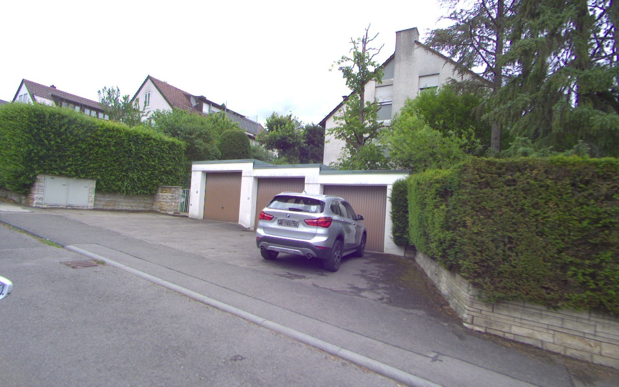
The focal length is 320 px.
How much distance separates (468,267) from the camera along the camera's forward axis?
428cm

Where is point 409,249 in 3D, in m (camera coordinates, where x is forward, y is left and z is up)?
(9.80, -3.03, -1.41)

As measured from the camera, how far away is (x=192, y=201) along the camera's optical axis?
14.8 m

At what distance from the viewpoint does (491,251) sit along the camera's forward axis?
410 centimetres

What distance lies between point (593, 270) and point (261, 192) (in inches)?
431

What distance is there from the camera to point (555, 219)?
3.73m

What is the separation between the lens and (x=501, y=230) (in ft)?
13.3

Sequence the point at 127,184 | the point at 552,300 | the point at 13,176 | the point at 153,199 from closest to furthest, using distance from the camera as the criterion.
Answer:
the point at 552,300, the point at 13,176, the point at 127,184, the point at 153,199

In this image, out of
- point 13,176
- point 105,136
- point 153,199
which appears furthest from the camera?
point 153,199

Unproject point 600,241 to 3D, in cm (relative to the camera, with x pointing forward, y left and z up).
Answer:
(361, -329, -43)

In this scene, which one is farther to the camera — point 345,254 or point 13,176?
point 13,176

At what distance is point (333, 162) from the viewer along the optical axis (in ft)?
77.7

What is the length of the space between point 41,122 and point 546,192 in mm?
15229

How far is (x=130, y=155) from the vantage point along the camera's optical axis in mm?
14715

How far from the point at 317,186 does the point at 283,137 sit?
15.0 meters

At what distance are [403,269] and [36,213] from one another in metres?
11.5

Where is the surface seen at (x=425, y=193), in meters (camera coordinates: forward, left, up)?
(6.29, -2.27, 0.15)

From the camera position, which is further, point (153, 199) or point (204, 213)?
point (153, 199)

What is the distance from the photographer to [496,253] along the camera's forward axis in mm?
4073

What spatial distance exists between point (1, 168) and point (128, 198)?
447 centimetres

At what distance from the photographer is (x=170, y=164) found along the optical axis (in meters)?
16.4

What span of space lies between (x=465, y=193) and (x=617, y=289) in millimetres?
1857

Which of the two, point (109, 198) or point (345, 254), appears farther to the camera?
point (109, 198)
